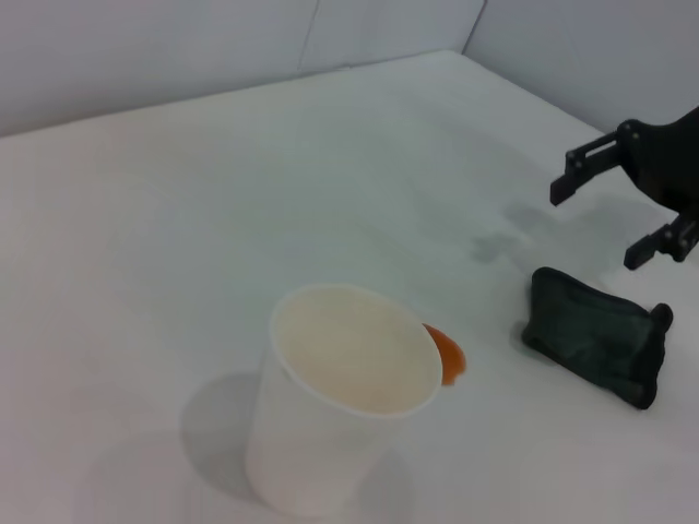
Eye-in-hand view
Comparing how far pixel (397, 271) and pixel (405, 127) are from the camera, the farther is pixel (405, 127).
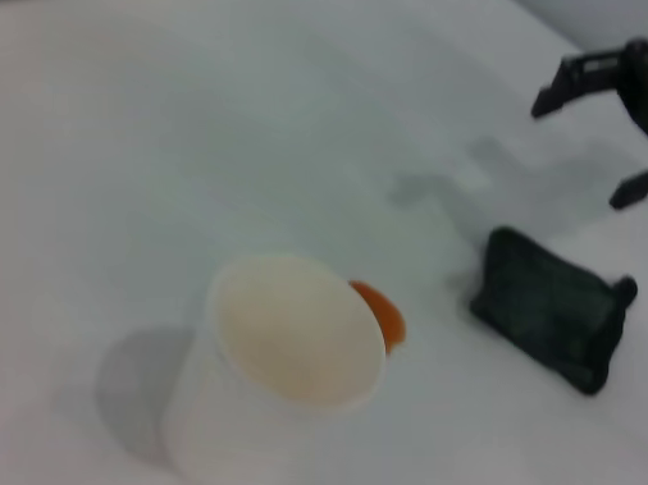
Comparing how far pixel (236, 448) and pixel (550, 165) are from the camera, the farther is pixel (550, 165).
